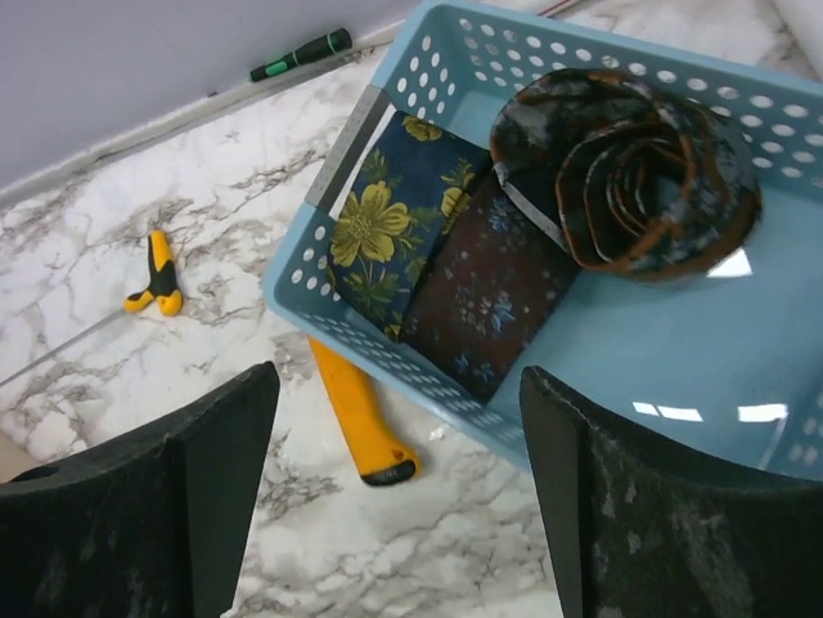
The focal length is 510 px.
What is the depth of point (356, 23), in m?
0.410
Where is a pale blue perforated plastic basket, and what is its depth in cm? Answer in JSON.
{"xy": [713, 359], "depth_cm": 28.0}
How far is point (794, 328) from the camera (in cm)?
27.0
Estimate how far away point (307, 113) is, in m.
0.415
